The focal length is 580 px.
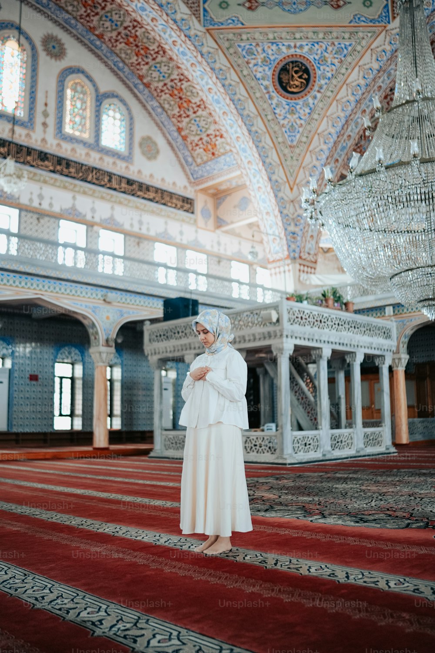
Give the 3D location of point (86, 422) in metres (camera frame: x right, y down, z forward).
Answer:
(-2.76, 2.03, 12.11)

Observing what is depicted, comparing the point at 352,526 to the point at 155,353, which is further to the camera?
the point at 155,353

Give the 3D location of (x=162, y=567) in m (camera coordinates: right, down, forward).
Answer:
(-0.21, 0.90, 2.15)

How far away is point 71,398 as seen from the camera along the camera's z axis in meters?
12.0

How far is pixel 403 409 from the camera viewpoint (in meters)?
10.9

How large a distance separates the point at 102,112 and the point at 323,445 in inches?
325

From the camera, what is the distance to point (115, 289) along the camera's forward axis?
32.7 ft

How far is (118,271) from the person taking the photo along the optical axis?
10.1 m

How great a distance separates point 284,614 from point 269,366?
7189mm

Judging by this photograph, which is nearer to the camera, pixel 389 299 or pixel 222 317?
pixel 222 317

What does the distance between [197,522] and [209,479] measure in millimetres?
182

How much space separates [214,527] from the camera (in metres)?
2.37

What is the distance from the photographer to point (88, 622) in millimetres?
1573

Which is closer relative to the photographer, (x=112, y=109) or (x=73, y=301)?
(x=73, y=301)

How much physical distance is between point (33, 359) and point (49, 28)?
253 inches

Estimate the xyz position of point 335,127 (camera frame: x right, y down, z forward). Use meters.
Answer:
(2.19, -3.68, 10.66)

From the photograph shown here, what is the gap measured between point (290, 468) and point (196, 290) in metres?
5.35

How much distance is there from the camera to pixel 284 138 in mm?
10875

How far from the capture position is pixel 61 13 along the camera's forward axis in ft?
36.8

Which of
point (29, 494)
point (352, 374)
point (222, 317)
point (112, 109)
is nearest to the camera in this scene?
point (222, 317)

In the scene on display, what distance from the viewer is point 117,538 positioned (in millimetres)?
2682

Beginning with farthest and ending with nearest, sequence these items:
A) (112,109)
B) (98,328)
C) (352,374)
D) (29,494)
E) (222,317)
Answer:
(112,109)
(98,328)
(352,374)
(29,494)
(222,317)

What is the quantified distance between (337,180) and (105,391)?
6216mm
